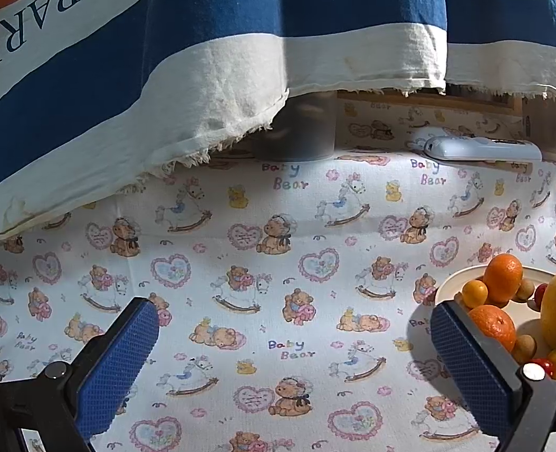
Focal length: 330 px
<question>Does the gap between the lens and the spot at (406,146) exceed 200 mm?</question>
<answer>yep</answer>
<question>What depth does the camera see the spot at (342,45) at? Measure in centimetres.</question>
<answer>From the viewpoint of this photo, the spot at (342,45) is 19.9 cm away.</answer>
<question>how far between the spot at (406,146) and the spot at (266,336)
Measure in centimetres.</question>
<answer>The vector from the spot at (406,146) to the spot at (266,336) has a length of 24.7 cm.</answer>
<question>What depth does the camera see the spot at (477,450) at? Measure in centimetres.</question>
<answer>Looking through the camera, the spot at (477,450) is about 13.7 cm away.</answer>
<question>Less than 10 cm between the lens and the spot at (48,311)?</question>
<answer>nope</answer>
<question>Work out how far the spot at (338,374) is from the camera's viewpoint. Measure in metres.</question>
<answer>From where the picture was taken, the spot at (338,374) is about 0.226 m away.</answer>
